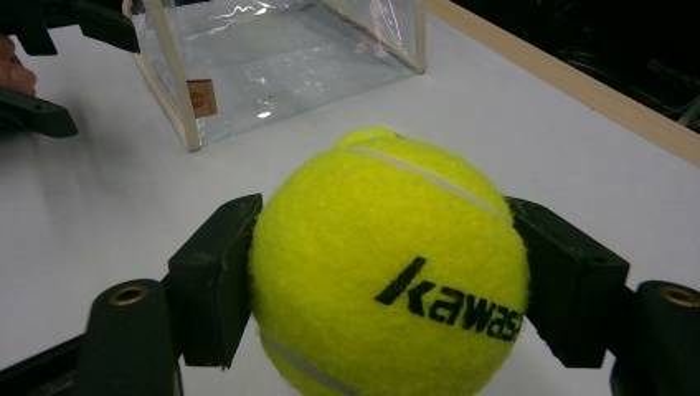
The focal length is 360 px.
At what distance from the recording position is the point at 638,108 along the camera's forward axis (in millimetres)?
394

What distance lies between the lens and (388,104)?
1.120 ft

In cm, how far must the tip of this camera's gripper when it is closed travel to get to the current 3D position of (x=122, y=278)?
18.5

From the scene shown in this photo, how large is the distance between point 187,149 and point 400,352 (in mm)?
270

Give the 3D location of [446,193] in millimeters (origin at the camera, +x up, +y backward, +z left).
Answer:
(1, -69, -19)

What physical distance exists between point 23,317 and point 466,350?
0.245m

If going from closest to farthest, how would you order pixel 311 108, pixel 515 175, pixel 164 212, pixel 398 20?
pixel 164 212, pixel 515 175, pixel 311 108, pixel 398 20

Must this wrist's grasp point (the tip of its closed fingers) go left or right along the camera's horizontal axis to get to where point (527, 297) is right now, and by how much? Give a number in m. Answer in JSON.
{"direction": "right", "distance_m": 0.029}

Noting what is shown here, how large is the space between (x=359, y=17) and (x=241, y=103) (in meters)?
0.214

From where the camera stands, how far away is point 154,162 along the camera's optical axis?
0.278m

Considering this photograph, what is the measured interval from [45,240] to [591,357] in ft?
0.958

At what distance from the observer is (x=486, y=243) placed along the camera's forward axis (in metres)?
0.069

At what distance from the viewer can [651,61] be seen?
143.6 cm

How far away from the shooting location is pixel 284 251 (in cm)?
7.1

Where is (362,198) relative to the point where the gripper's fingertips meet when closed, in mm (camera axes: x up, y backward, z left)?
(6, 44, 6)

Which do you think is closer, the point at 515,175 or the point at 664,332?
the point at 664,332

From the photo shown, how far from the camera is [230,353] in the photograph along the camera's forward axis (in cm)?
7.3

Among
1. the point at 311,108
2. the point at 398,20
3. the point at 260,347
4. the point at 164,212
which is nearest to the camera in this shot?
the point at 260,347

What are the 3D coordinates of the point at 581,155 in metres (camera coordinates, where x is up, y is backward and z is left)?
(0.036, -0.308, -0.201)

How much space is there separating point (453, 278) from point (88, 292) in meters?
0.229

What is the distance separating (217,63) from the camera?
37.4 cm

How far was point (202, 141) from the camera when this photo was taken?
0.297 metres

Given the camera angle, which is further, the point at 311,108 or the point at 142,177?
the point at 311,108

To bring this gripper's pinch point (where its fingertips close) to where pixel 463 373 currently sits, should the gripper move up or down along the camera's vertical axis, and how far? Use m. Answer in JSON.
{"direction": "down", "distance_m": 0.027}

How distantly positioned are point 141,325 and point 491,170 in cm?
28.1

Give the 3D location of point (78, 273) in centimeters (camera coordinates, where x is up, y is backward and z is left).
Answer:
(-4.6, -21.7, 16.5)

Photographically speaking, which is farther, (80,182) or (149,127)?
(149,127)
